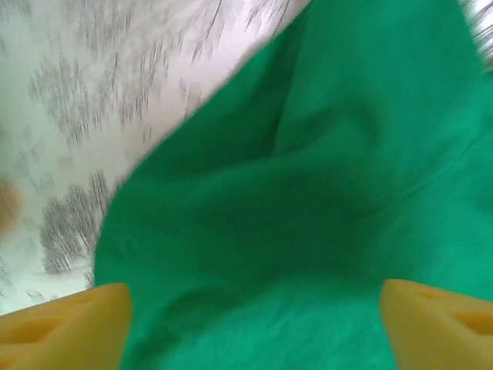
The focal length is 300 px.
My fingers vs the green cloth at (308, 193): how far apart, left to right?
right 2.3 centimetres

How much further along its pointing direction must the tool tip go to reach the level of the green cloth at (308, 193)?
4.4 centimetres

